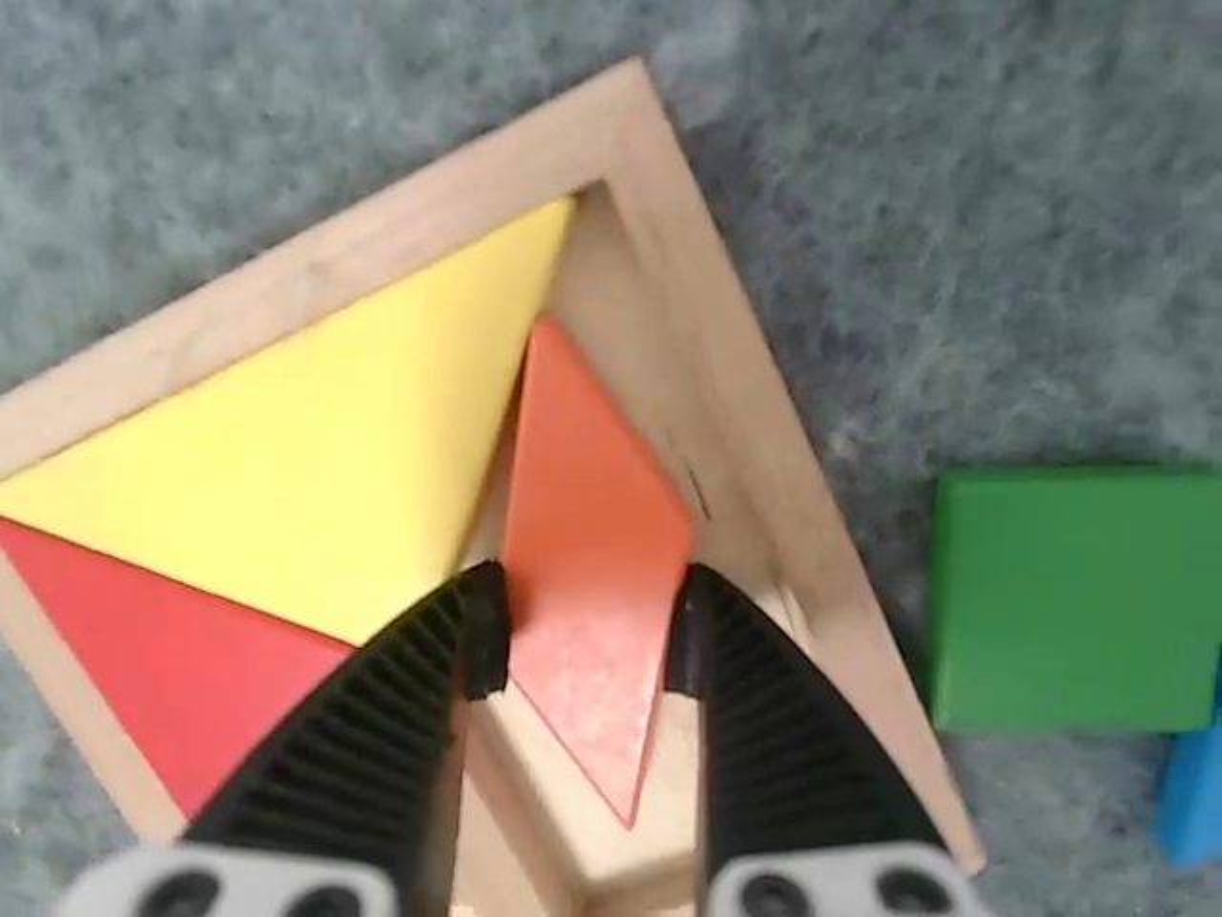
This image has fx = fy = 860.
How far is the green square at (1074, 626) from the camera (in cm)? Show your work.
Real span ≈ 3.6 cm
Edge pixels: (1073, 728), (1076, 468)
Span in pixels = √((1076 − 1073)² + (728 − 468)²) = 260 px
Distance = focal length × real span ÷ span in pixels = 860 × 3.6 ÷ 260 = 11.9 cm
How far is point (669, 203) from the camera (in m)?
0.104
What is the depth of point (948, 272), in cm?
11.0
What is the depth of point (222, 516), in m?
0.121
